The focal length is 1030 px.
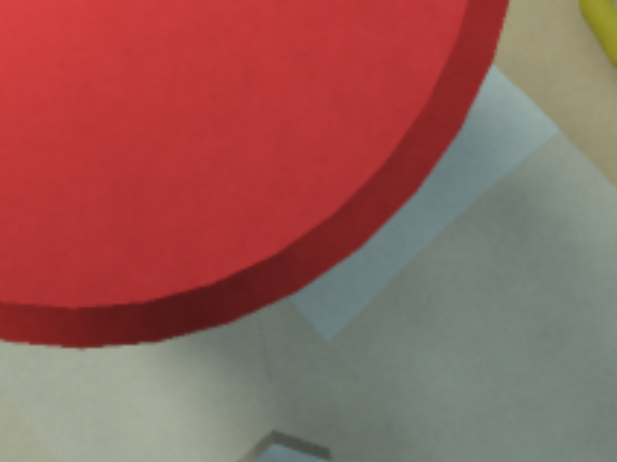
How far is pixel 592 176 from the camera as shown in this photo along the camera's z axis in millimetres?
196

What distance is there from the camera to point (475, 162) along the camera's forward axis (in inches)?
7.66

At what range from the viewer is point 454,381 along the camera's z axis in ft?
0.64

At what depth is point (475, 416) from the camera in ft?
0.65

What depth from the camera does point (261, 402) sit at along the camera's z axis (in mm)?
195

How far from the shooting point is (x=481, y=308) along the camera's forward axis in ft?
0.64

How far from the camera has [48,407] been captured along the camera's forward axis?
193 millimetres

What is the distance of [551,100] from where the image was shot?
0.20 metres
